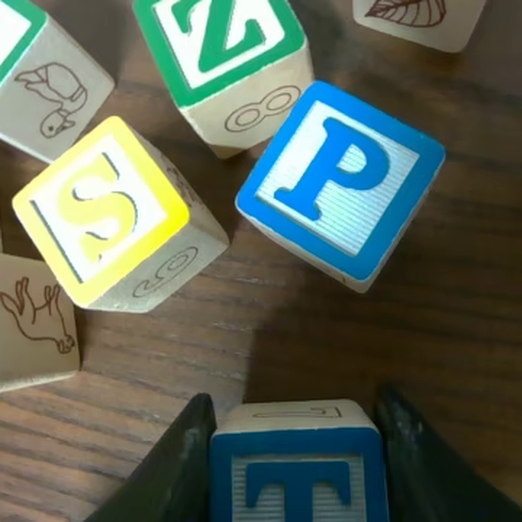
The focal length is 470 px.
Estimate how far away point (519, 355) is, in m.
0.106
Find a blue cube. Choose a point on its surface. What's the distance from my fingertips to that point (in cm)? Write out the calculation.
Where the fingertips would meet: at (281, 431), depth: about 9.5 cm
Blue cube: at (297, 471), depth: about 7.6 cm
Ahead = object depth - fingertip depth = 7.6 - 9.5 = -1.9 cm
Right of the fingertips: about 0.3 cm
Down from the fingertips: about 0.0 cm
Straight-line distance = sqrt(ahead^2 + right^2 + down^2) = sqrt((-1.9)^2 + 0.3^2 + 0.0^2) = 1.9 cm
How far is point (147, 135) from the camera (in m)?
0.129
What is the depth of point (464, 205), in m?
0.112
